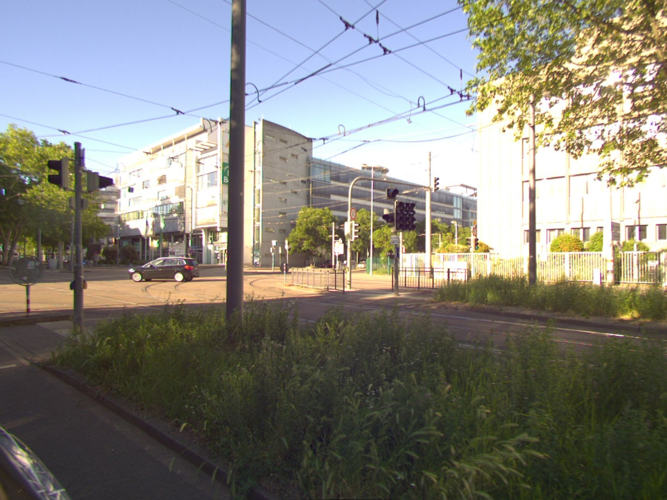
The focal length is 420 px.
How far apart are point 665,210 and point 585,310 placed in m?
34.5

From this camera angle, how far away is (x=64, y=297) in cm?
1700

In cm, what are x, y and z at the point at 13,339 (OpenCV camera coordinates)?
(-578, 158, 781)

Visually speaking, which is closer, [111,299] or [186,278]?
[111,299]

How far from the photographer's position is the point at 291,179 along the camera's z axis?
257 ft

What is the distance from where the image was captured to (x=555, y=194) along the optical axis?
42.5 meters

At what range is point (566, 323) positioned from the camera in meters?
9.52

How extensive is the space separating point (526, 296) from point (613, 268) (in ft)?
50.6

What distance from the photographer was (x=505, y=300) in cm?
1220

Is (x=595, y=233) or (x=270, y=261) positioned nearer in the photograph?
(x=595, y=233)

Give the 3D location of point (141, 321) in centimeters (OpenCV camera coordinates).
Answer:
(-457, 166, 1018)

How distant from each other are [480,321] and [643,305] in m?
4.38

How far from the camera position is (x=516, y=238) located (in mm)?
45105

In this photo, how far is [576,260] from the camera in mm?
29603

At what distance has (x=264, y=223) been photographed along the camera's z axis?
72722 millimetres

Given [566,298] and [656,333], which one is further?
[566,298]

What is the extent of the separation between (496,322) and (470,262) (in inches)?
879

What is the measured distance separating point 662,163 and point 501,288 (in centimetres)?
757

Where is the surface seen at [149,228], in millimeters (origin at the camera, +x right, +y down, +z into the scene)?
(-34132, -3782, 78978)

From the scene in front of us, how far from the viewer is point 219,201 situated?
72.3 metres

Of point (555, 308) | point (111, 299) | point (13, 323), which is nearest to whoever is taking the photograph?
point (13, 323)

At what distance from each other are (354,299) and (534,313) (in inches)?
262

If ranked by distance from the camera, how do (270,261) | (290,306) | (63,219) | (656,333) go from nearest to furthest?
(656,333) < (290,306) < (63,219) < (270,261)
